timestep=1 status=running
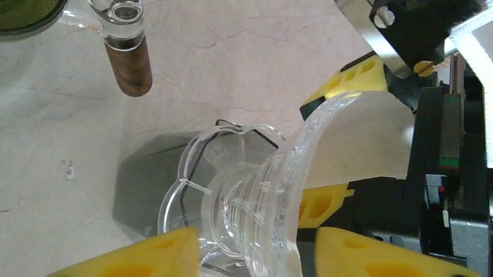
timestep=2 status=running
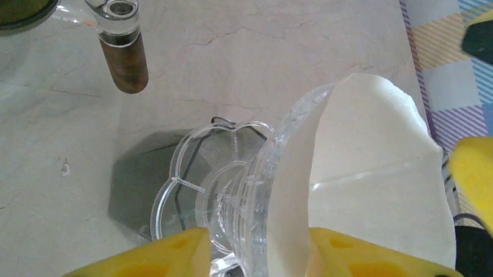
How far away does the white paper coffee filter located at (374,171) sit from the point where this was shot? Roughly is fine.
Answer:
6 inches
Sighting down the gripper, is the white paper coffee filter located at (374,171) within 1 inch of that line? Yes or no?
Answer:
No
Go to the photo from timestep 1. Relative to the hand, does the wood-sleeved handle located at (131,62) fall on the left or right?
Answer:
Left
